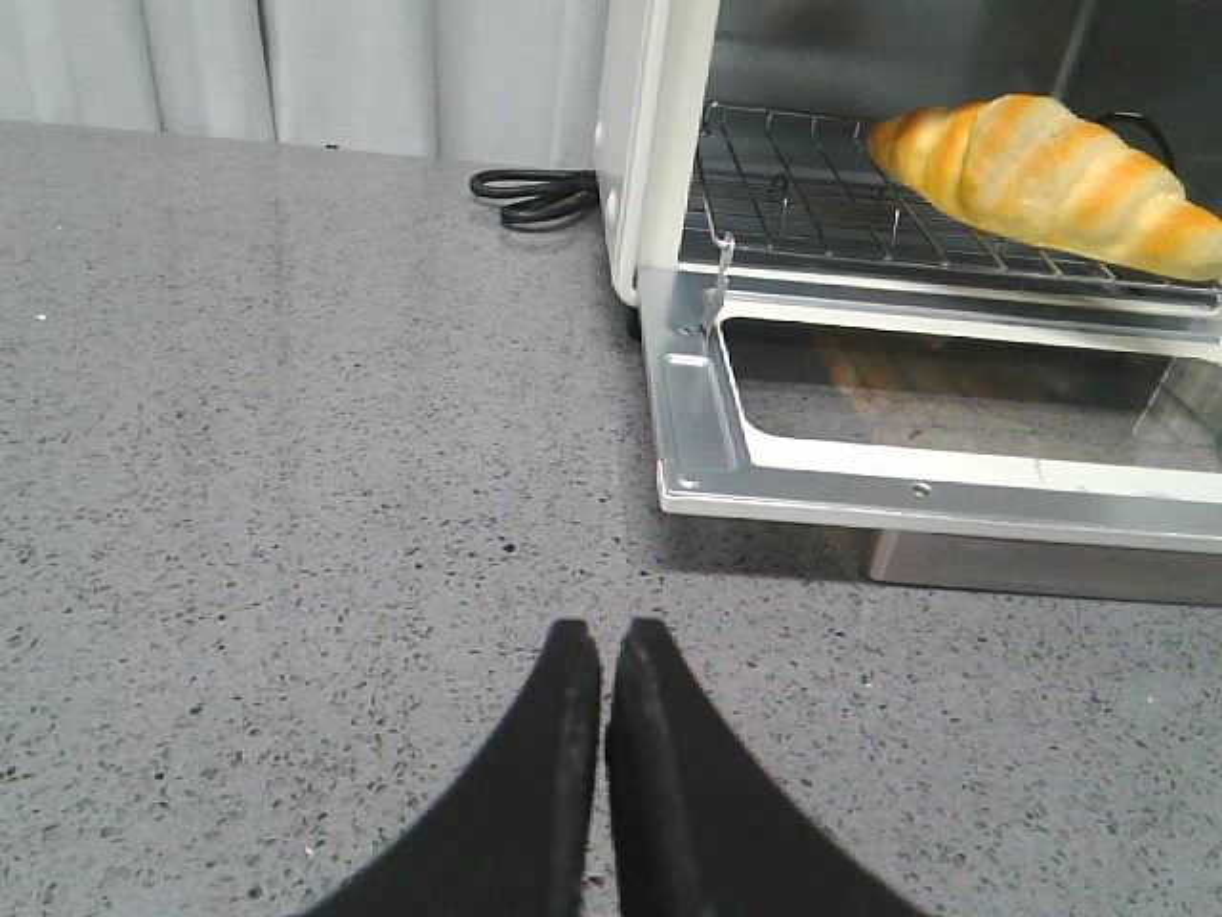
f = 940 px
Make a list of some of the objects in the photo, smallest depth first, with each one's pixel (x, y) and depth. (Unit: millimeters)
- yellow croissant: [1018, 167], 375 mm
- silver toaster oven: [823, 344], 462 mm
- black power cord: [541, 199], 582 mm

